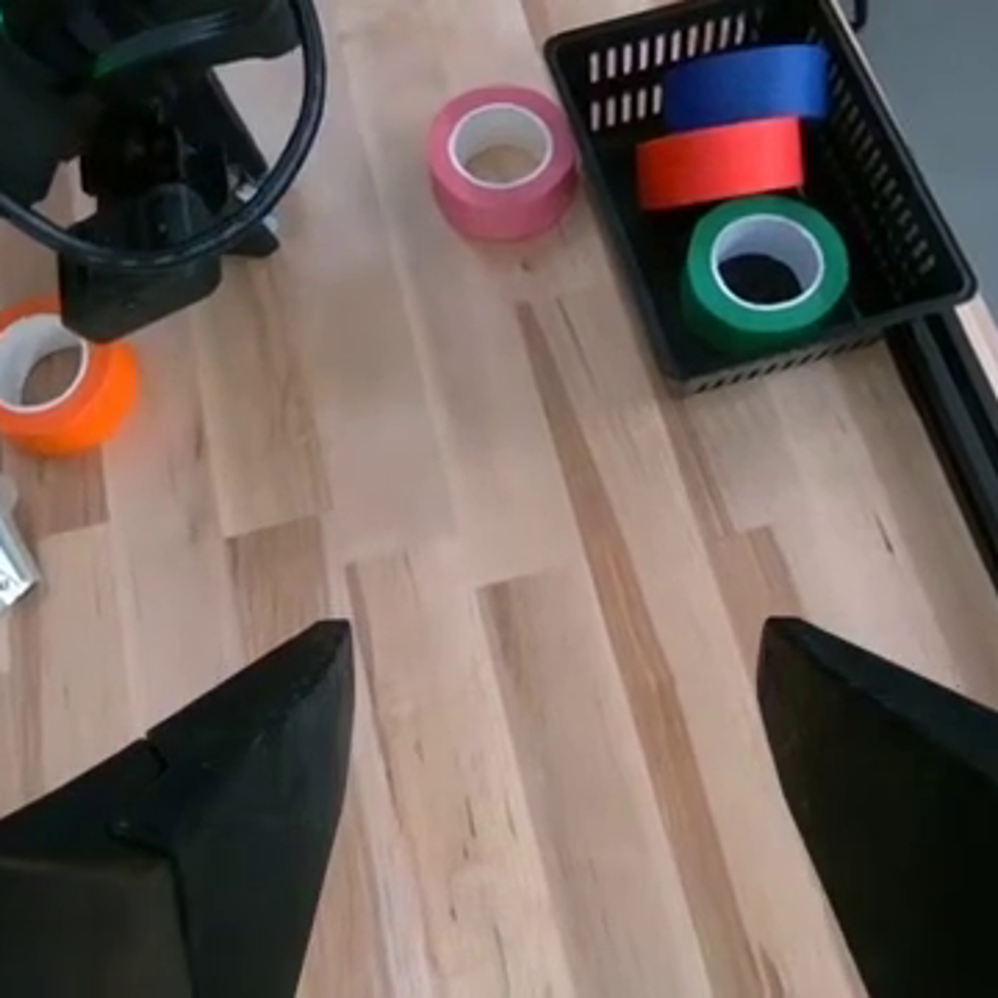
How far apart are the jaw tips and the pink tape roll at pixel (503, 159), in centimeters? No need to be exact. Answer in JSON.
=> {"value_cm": 33}
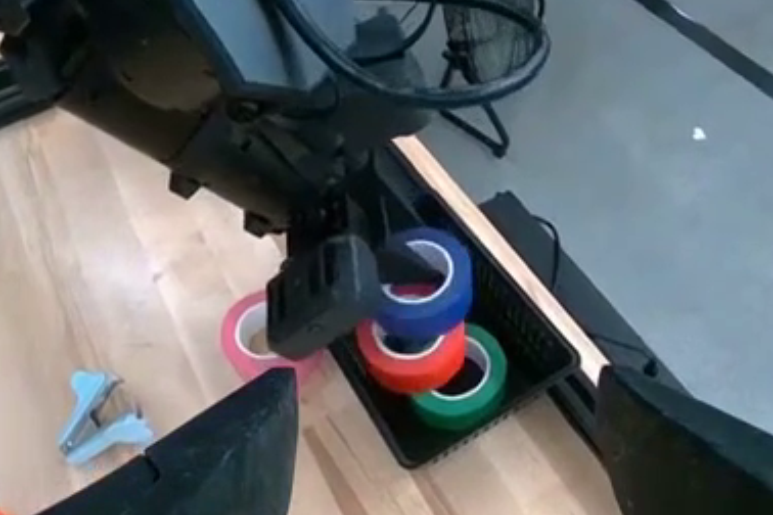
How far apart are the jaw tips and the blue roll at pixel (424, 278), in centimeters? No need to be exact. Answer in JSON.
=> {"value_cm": 26}
